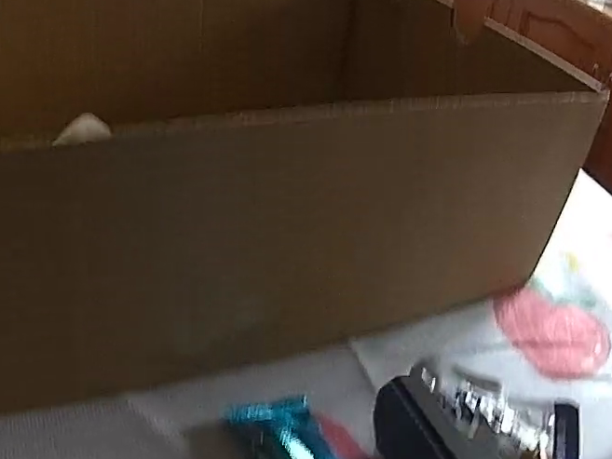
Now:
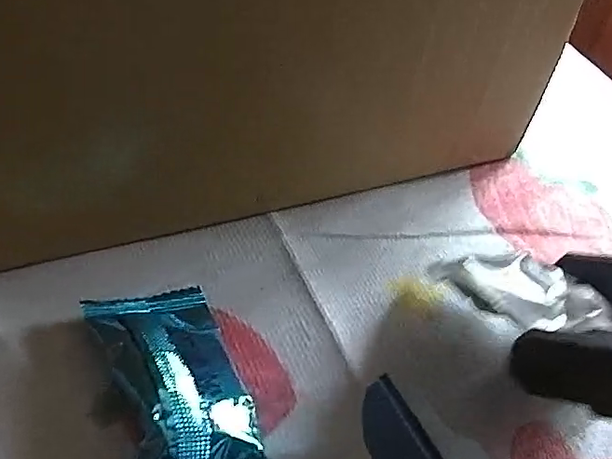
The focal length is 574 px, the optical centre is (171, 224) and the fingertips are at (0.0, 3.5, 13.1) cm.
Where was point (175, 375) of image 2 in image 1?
[299, 457]
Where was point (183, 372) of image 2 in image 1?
[306, 455]
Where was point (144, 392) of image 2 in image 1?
out of view
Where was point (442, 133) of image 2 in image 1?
[475, 275]
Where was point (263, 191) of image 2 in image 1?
[344, 327]
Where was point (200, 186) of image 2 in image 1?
[305, 325]
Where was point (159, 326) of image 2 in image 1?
[284, 424]
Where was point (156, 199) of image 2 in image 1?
[275, 336]
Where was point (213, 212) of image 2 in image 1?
[308, 343]
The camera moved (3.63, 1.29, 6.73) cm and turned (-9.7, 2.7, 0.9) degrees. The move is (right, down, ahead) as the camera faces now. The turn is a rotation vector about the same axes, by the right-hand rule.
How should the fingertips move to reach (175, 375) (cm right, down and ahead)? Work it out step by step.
In image 1: (299, 457)
Lens distortion: too large to triangulate
Estimated depth: about 13.1 cm
Right of the camera = (x - centre x) * depth / focal length = (175 - 171) * 13.1 / 574 = 0.1 cm
Down from the camera = (y - centre y) * depth / focal length = (375 - 224) * 13.1 / 574 = 3.4 cm
From the fingertips = (right, down, depth) - fingertips = (0.1, 3.4, 13.1) - (0.0, 3.5, 13.1) = (0.1, -0.1, 0.0) cm
Between the fingers? yes
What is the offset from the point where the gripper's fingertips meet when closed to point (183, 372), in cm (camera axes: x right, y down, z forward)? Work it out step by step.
In image 1: (306, 455)
Lens distortion: too large to triangulate
Estimated depth: about 13.3 cm
Right of the camera = (x - centre x) * depth / focal length = (183 - 171) * 13.3 / 574 = 0.3 cm
Down from the camera = (y - centre y) * depth / focal length = (372 - 224) * 13.3 / 574 = 3.4 cm
From the fingertips = (right, down, depth) - fingertips = (0.3, 3.4, 13.3) - (0.0, 3.5, 13.1) = (0.3, -0.1, 0.2) cm
Between the fingers? yes
